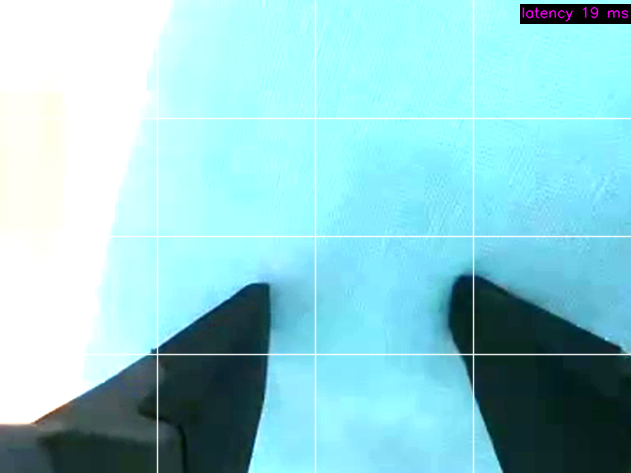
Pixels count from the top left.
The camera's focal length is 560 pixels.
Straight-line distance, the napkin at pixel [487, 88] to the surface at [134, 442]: 8.0 centimetres.
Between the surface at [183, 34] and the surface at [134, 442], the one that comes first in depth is the surface at [134, 442].
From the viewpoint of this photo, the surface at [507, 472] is 8.9 centimetres away.
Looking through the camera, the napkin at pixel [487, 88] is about 9.7 centimetres away.
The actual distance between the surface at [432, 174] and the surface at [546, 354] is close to 3.9 centimetres.
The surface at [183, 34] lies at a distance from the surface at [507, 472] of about 9.4 centimetres.
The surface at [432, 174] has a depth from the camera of 10.2 centimetres.
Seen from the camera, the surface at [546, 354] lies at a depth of 7.6 centimetres.
